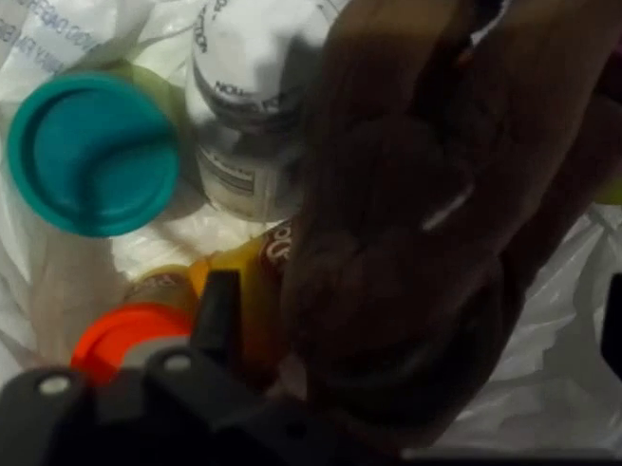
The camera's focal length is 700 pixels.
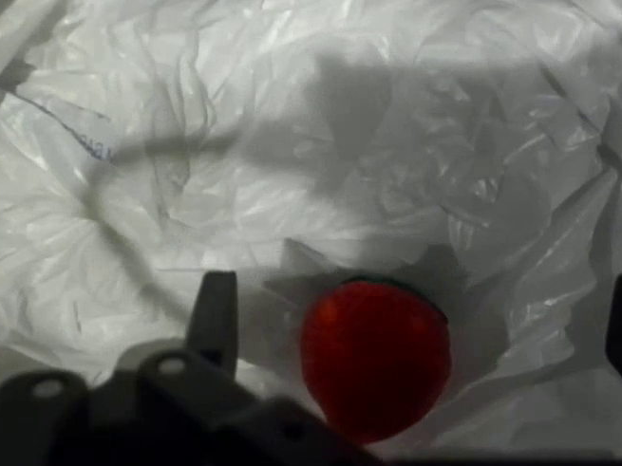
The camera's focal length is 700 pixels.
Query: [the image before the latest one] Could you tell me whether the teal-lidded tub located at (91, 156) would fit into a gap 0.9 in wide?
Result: No.
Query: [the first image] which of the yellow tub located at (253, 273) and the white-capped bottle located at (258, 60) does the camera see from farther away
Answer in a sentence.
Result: When the yellow tub located at (253, 273) and the white-capped bottle located at (258, 60) are compared by camera distance, the farther is the yellow tub.
